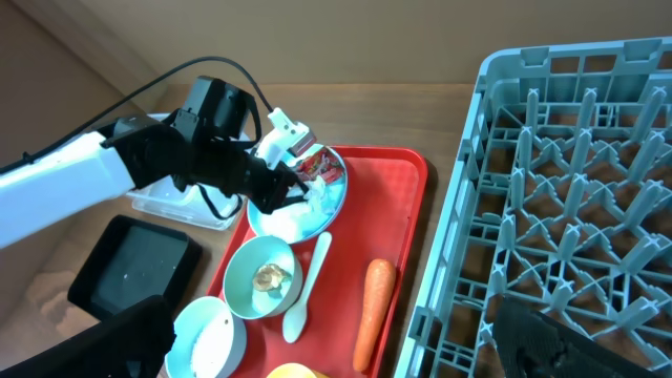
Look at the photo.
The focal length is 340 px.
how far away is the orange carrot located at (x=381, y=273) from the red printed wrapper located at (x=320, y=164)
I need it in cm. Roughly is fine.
~18 centimeters
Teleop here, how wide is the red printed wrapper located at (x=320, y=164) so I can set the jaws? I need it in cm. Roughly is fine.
~6 centimeters
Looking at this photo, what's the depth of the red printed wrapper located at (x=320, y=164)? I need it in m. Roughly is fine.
~0.50 meters
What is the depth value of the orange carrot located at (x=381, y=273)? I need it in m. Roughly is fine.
~0.41 meters
